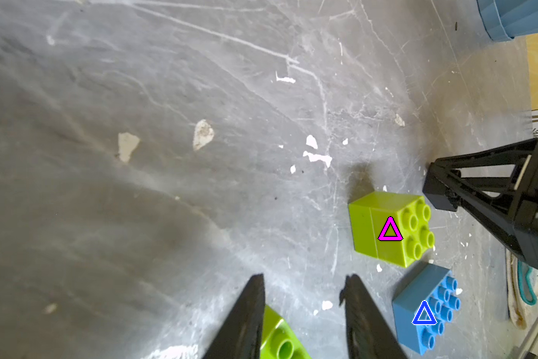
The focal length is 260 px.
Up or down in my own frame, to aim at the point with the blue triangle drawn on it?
down

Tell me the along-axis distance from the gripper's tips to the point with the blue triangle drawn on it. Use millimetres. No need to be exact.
54

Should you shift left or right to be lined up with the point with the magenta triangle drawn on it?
right

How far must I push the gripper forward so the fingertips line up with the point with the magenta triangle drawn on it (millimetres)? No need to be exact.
52

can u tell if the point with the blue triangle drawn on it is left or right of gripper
right

